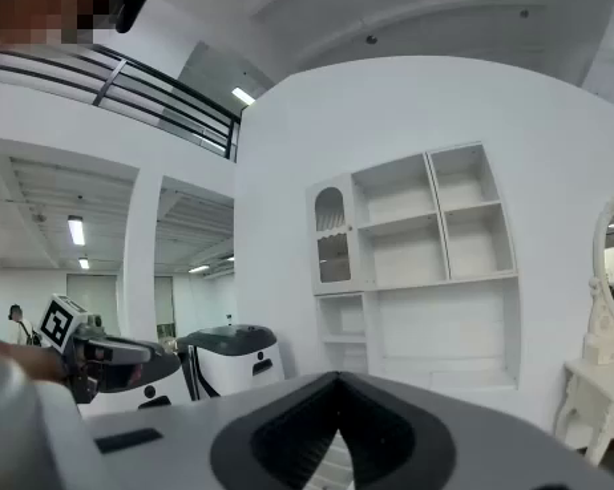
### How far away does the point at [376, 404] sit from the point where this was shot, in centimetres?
6.6 centimetres.

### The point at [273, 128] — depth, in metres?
1.979 metres.

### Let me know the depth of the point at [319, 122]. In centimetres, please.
159.9 centimetres.

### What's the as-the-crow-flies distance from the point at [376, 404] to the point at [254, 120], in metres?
2.771 metres.

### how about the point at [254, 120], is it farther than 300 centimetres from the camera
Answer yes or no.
No.

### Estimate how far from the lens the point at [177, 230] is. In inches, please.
120.5 inches.

